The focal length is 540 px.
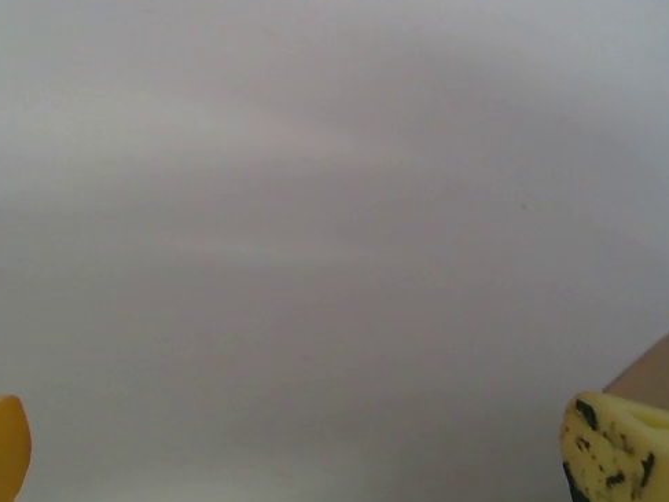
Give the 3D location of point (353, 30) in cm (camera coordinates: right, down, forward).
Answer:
(0.9, -10.0, 24.1)

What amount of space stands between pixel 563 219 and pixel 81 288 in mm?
213

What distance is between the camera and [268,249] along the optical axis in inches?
7.29

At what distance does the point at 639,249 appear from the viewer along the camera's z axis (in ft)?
0.916

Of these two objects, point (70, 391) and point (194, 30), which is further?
point (194, 30)

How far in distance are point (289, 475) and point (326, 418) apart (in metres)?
0.021

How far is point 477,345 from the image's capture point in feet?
0.698

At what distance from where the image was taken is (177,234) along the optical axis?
172 millimetres

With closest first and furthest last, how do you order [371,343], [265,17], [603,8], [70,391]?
1. [70,391]
2. [371,343]
3. [265,17]
4. [603,8]

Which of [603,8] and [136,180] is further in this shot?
[603,8]

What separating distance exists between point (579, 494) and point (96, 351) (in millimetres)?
122

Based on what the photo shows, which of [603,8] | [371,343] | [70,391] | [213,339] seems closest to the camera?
[70,391]

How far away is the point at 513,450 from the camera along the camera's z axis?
0.204 metres

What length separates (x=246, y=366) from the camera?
16.9cm

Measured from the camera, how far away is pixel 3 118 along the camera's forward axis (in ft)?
0.517

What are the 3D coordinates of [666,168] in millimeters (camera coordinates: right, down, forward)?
(187, -47, 317)

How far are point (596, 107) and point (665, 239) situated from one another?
0.079 meters

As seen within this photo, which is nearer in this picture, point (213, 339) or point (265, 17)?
point (213, 339)

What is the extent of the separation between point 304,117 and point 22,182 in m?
0.105

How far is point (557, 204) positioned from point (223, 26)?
17.2 cm

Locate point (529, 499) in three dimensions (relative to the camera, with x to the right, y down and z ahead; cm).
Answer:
(6.8, 8.8, 20.0)

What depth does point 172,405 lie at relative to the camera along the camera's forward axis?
15.5cm

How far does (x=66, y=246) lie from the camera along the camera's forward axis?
155 mm
